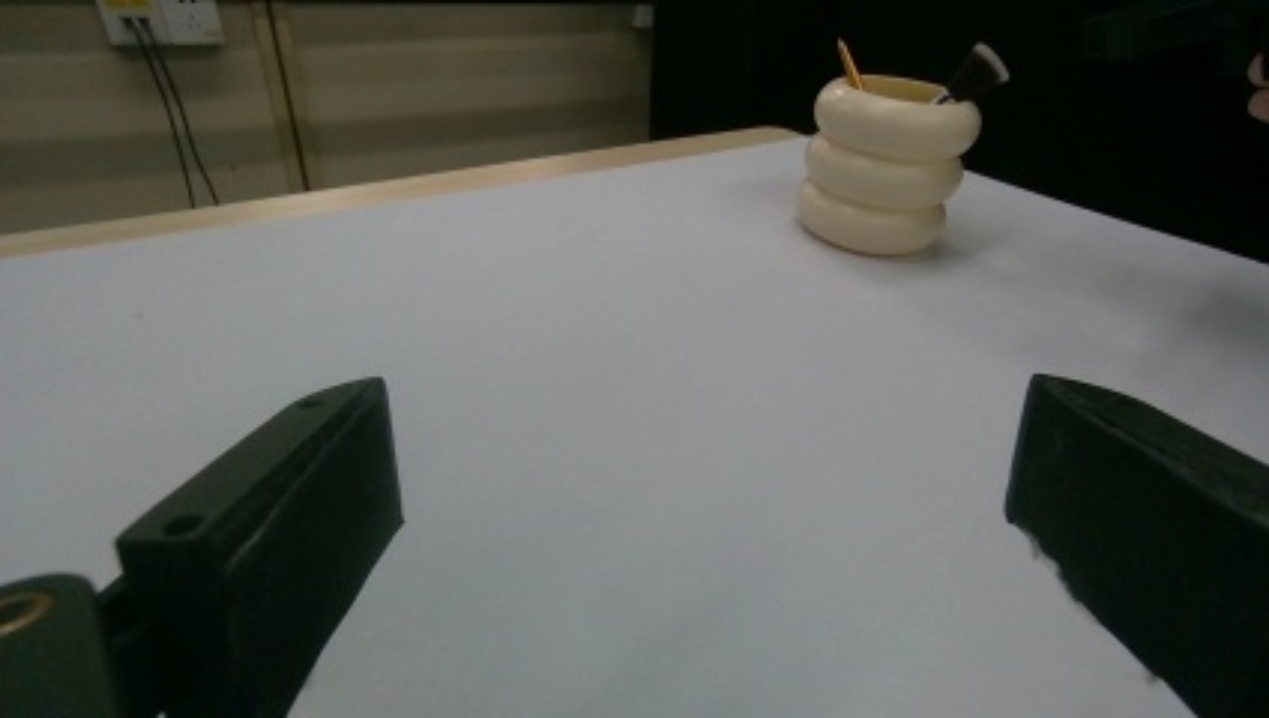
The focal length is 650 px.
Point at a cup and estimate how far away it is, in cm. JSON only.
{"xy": [893, 142], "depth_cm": 38.9}
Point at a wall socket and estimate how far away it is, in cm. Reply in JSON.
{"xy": [175, 28], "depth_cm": 115.8}
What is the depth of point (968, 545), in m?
0.231
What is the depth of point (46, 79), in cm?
109.3
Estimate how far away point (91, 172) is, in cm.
118.3
